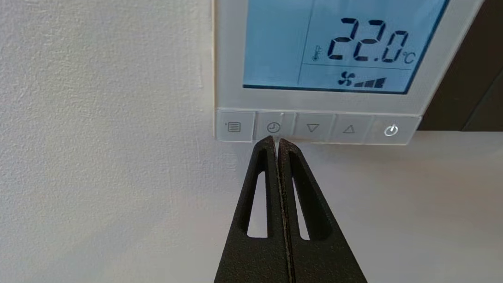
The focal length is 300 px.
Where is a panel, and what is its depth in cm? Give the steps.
Pixel: (325, 102)
Edges: (214, 66), (448, 66)
Size in the image = 448 - 214 = 234 px
Real size ≈ 8.6 cm
Distance from the camera = focal length · real size / size in the image = 300 · 8.6 / 234 = 11.0 cm
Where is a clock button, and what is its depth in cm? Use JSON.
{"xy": [273, 127], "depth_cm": 11.9}
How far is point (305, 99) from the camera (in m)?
0.114
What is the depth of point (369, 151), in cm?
15.4
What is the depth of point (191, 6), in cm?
10.6
